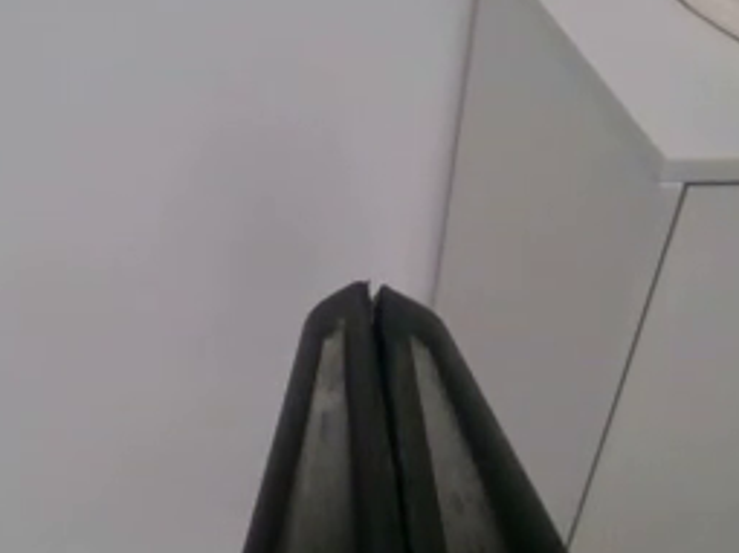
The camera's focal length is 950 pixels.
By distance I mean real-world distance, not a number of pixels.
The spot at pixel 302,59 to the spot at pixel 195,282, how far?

17.5cm

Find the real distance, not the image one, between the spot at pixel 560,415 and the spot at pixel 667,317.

9.8cm

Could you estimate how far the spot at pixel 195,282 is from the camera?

65.7cm

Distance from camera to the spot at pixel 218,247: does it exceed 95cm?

no

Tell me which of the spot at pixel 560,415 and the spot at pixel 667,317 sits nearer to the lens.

the spot at pixel 667,317

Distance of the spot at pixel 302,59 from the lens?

57.6cm

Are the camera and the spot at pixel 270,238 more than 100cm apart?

no

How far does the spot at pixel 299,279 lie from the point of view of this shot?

66.9cm

